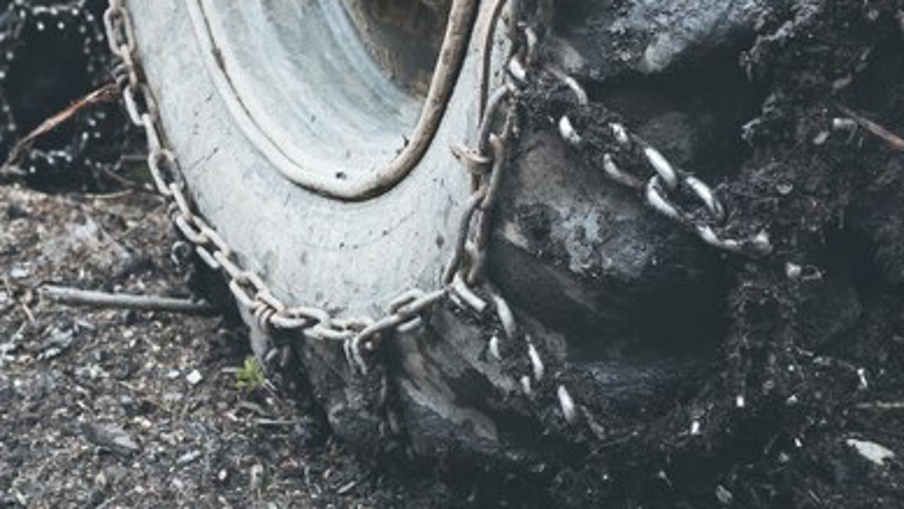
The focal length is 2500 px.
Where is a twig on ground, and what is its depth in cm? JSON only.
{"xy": [126, 300], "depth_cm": 225.4}
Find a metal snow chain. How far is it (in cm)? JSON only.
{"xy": [168, 168], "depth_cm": 217.8}
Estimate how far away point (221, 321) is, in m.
2.220
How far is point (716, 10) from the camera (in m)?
1.629
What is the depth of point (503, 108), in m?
1.730
